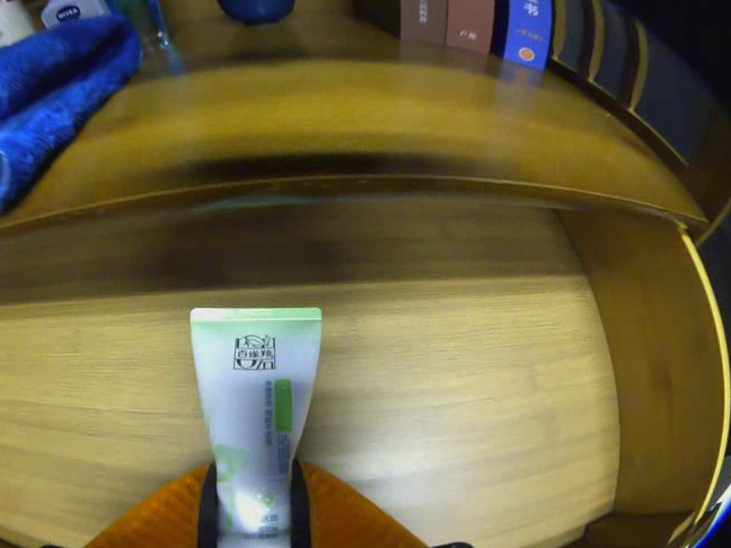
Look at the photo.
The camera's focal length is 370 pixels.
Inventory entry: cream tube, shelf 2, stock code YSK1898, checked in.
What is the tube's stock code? The code is YSK1898.
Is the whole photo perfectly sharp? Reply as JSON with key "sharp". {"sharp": false}
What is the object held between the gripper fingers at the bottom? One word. Tube
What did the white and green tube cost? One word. Unknown
So how far away from us is the point at (430, 398) in this picture? I need it in cm. Round it. 19cm
What's the distance from my viewpoint to the surface at (165, 400)? I need it in cm. Round it. 17cm
